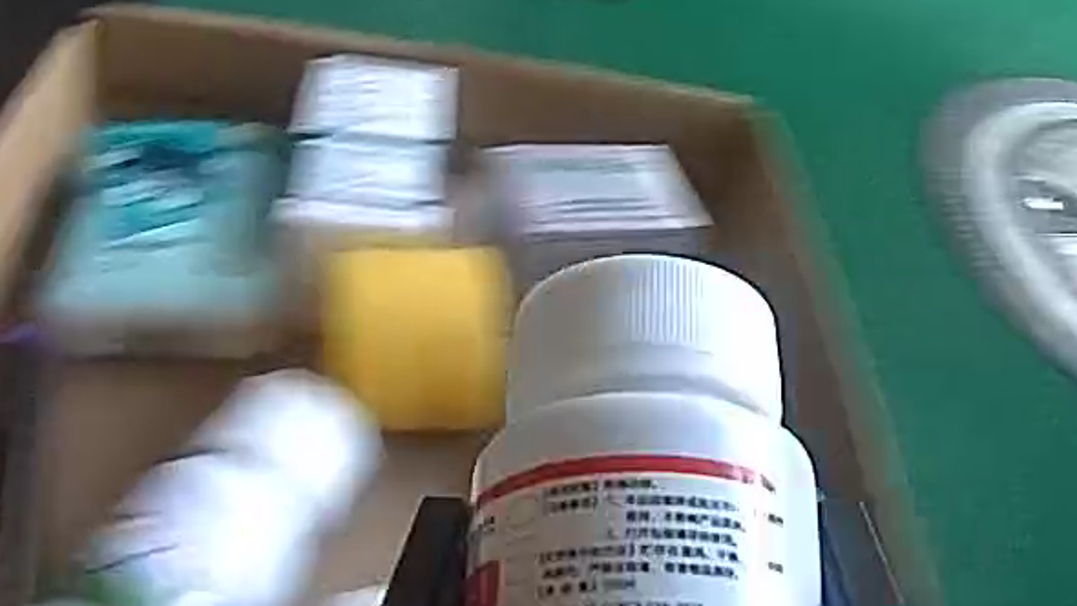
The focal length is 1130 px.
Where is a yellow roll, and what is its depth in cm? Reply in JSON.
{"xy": [413, 336], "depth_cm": 21.8}
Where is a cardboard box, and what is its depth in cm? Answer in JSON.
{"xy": [760, 168], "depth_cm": 30.8}
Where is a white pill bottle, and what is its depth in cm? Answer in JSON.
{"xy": [645, 570], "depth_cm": 9.1}
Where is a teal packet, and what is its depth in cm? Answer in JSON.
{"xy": [170, 241], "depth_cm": 24.0}
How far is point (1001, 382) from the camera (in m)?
0.311
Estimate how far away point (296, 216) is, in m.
0.237
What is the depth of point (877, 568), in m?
0.102
